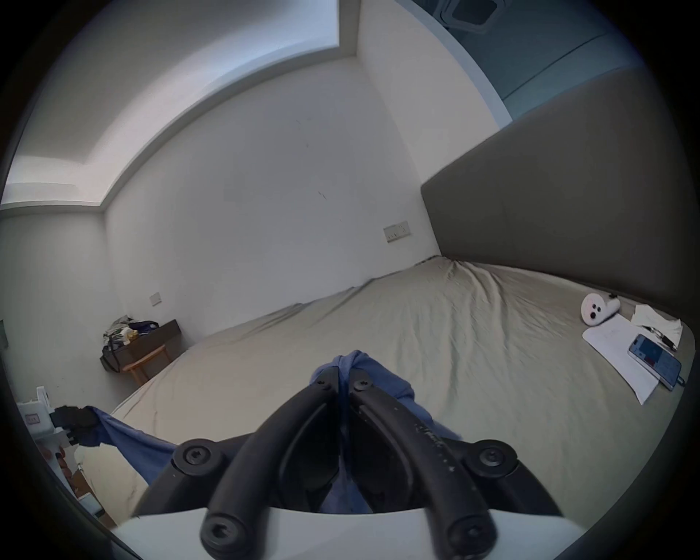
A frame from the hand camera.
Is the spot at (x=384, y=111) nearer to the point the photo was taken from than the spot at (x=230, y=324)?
yep
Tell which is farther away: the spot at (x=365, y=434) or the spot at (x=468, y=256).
the spot at (x=468, y=256)
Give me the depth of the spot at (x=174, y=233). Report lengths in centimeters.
129.5 centimeters
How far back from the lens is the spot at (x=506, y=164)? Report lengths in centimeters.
47.9 centimeters
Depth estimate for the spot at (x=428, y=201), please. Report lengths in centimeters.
119.7 centimeters
